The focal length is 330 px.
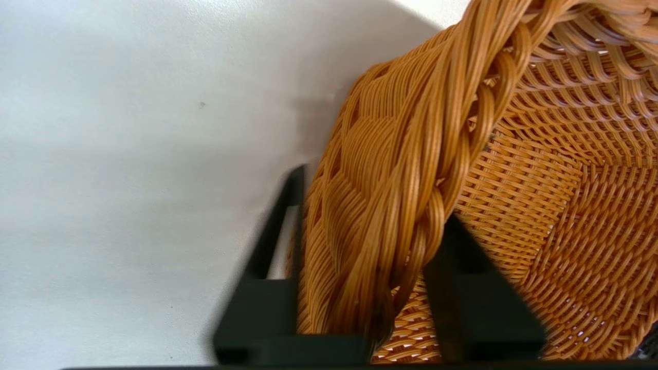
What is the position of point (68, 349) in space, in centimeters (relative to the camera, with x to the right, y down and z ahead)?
(-11.1, 6.7, 13.7)

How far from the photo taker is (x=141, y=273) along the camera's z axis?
0.138 metres

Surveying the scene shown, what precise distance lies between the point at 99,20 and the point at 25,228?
2.93 inches

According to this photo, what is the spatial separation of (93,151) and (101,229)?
3.1 centimetres

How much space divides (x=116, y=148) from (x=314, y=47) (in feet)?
0.269

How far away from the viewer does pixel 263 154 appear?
0.141 metres

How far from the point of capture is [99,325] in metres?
0.139

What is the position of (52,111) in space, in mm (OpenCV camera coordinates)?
(-88, -24, 102)

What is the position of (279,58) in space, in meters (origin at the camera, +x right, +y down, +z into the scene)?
(-0.021, -0.050, 0.127)

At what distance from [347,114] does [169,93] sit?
67 mm

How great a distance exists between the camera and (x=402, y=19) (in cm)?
14.4

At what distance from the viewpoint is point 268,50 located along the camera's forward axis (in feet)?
0.408

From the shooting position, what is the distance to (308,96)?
139 mm

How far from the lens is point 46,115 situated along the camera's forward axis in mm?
102

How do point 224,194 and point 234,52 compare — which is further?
point 224,194

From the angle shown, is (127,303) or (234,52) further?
(127,303)

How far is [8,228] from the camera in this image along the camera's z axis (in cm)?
11.0

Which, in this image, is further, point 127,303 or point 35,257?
point 127,303

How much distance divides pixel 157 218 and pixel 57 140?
42 millimetres

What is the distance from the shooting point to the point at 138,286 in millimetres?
139

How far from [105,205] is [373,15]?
12.8 cm
